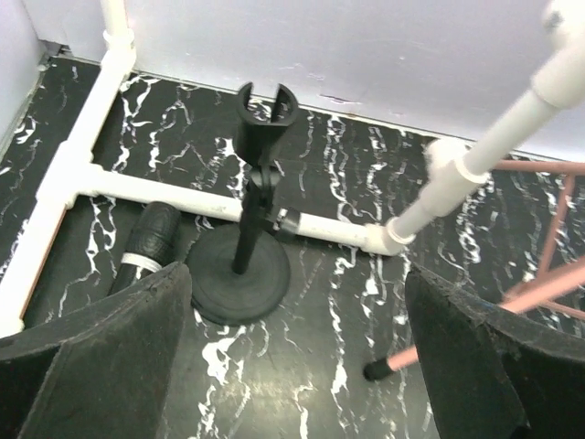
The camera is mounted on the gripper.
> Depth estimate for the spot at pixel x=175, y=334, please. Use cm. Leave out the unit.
13.6
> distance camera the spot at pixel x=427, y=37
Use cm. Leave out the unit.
49.3
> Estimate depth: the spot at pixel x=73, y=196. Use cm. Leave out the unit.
40.9
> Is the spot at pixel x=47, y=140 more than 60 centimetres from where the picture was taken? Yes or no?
no
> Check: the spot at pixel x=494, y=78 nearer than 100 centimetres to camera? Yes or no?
yes
